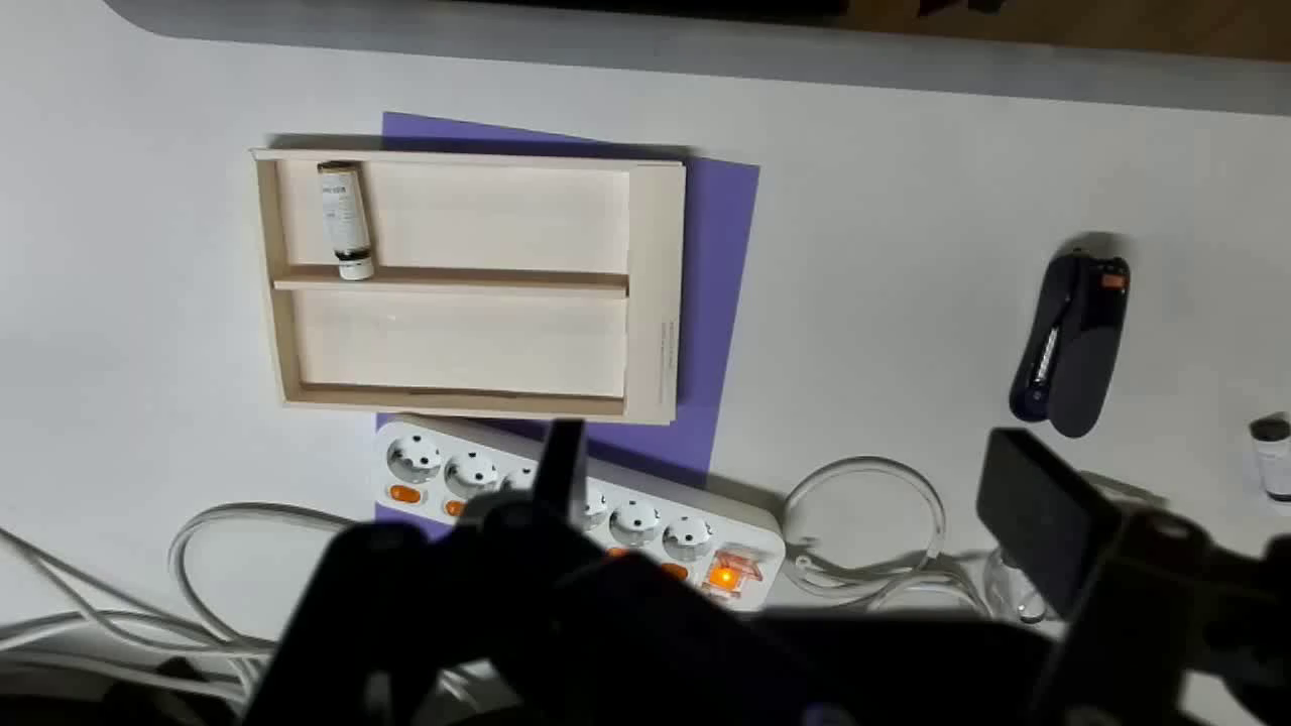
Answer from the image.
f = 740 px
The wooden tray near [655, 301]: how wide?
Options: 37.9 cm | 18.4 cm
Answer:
18.4 cm
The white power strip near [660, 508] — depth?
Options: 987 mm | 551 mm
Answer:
551 mm
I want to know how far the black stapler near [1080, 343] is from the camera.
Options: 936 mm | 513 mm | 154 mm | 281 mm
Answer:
513 mm
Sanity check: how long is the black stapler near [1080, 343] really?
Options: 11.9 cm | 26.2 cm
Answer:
11.9 cm
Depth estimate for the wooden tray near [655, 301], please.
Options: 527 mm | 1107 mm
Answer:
527 mm
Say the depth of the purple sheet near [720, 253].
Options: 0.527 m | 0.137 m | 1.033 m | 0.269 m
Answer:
0.527 m
